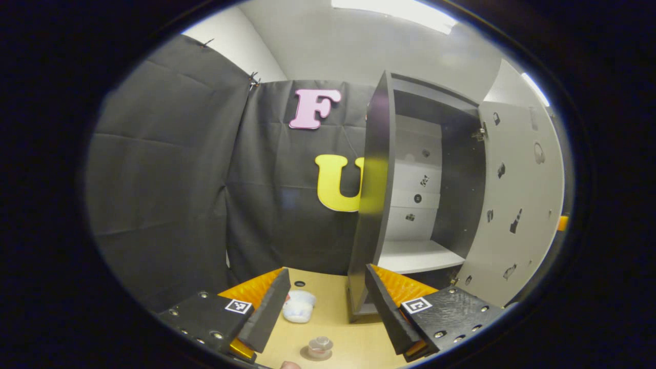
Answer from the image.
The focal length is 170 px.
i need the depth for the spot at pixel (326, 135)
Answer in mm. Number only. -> 871
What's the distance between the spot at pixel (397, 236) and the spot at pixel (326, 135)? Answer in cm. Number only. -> 69.8
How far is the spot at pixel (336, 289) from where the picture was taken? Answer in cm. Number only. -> 68.8
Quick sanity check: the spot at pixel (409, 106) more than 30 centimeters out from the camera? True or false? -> True.
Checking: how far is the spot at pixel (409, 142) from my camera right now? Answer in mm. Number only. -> 633
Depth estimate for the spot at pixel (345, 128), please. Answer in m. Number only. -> 0.871
